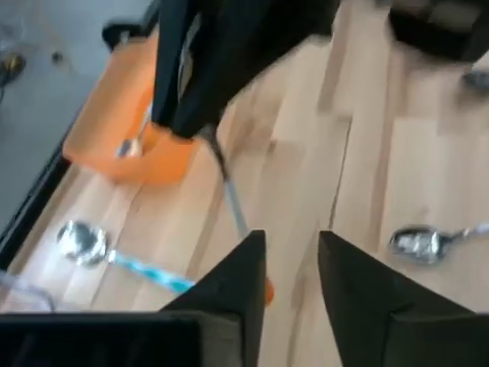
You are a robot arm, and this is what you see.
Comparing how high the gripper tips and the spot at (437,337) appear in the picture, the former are higher.
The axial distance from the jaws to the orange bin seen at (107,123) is 13.1 inches.
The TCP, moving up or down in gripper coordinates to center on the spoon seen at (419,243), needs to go 3.2 inches down.
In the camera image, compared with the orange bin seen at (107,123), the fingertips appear lower.
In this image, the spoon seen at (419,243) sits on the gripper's right.
